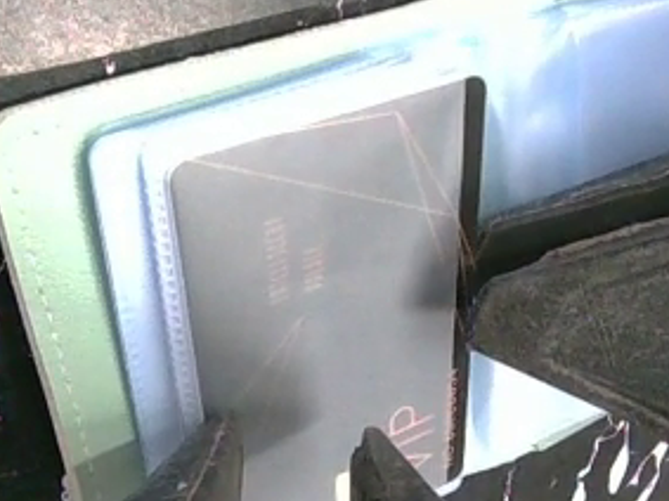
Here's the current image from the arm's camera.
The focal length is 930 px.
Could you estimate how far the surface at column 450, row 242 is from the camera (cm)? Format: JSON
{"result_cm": 16.2}
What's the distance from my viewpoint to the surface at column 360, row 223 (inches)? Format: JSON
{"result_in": 5.8}
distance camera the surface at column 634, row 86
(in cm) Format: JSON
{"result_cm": 17.7}
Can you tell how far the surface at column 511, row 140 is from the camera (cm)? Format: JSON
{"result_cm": 16.5}
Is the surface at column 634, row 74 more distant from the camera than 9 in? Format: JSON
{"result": false}
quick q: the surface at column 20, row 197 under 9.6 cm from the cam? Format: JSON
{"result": false}
